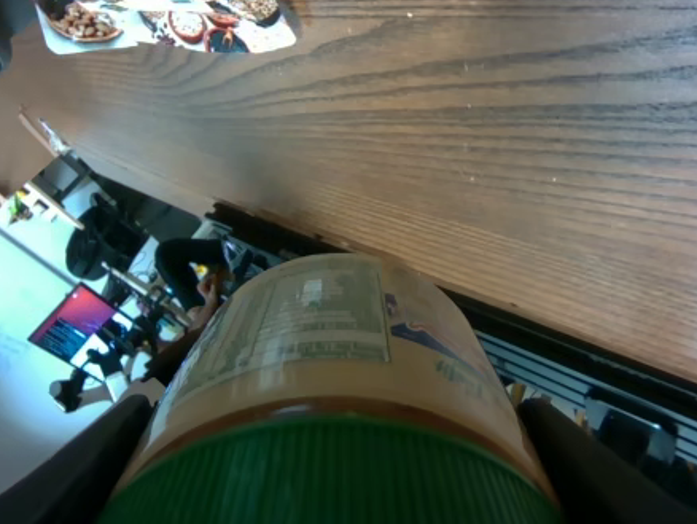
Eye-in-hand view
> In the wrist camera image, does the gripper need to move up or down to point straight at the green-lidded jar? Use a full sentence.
For pointing at the green-lidded jar, the required shift in the wrist image is up.
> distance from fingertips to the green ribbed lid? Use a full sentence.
The straight-line distance between the gripper tips and the green ribbed lid is 3.7 cm.
